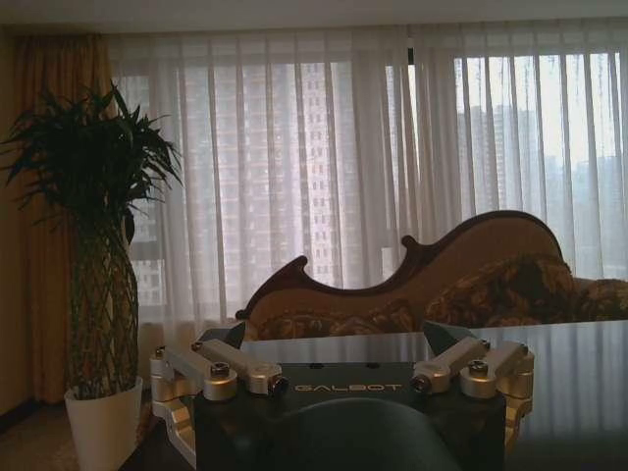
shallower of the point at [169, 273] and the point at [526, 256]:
point at [526, 256]
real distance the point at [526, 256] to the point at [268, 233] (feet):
4.9
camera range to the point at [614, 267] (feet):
8.5
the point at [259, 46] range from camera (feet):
8.2
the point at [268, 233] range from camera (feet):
8.3
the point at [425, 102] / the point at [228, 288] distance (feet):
5.9
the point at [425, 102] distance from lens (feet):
8.5
